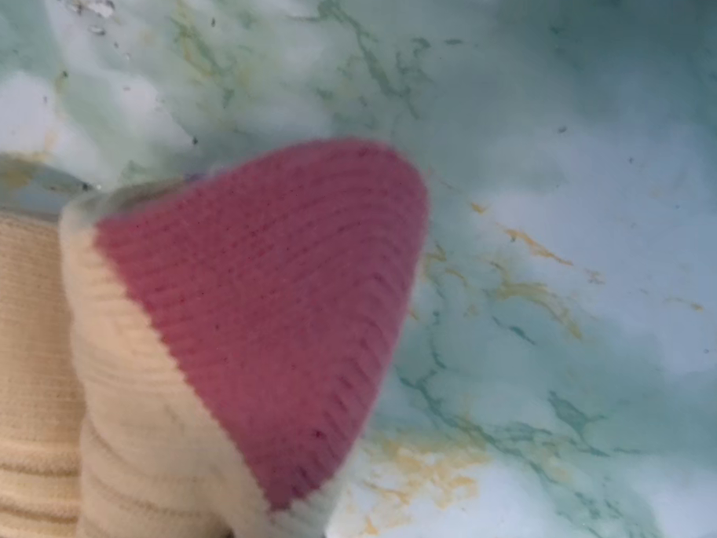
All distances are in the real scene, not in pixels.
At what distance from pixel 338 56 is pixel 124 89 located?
47mm

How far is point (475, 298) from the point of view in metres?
0.133

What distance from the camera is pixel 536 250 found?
13.5 centimetres

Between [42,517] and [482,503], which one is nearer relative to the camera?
[42,517]

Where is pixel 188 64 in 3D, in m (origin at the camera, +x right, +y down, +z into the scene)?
(-0.037, -0.042, 0.109)

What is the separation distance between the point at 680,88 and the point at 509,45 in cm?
4.3

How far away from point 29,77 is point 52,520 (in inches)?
3.52

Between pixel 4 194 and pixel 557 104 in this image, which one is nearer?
pixel 4 194

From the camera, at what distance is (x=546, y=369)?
14.1 centimetres

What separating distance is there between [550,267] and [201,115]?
8.8 cm

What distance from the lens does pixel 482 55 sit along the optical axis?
125 millimetres

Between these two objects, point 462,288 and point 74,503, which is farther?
point 462,288

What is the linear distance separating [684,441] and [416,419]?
0.070 metres

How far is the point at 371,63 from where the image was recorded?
0.391 ft

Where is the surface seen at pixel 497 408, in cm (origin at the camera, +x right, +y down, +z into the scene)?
(3.2, 3.2, 13.9)

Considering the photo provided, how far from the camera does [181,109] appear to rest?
4.34 inches

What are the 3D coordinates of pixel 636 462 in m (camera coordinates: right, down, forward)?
(0.068, 0.046, 0.151)

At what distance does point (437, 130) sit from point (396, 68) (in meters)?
0.016

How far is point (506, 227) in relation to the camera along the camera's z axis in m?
0.133

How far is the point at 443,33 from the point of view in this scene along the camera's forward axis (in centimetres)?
12.2

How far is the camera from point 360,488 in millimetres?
133
